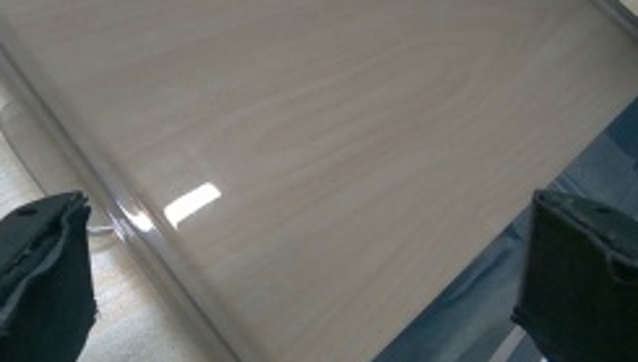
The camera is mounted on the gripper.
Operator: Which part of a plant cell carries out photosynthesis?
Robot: Photosynthesis takes place in the chloroplasts.
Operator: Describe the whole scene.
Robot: A clear, shiny plastic piece with a raised edge lies over a pale surface with a wood-like grain, and a patch of light reflects off it. Something blue shows at the lower right, and a gripper finger reaches in from each side.
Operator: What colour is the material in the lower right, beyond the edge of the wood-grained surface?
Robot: It is blue.
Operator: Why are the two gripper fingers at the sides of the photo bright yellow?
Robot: They aren't yellow; the gripper fingers are black or very dark.
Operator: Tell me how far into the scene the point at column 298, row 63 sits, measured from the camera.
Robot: 0.204 m.
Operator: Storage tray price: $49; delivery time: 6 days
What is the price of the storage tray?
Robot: The storage tray costs $49.
